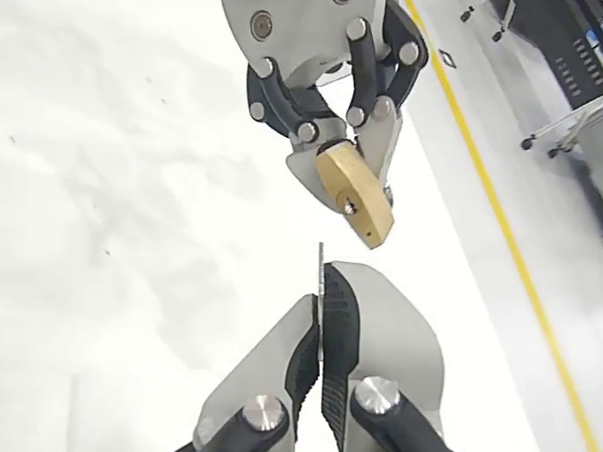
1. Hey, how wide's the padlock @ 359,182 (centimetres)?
2.5 centimetres.
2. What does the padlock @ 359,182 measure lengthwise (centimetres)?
4.8 centimetres.
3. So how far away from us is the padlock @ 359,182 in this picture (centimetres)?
19.8 centimetres.
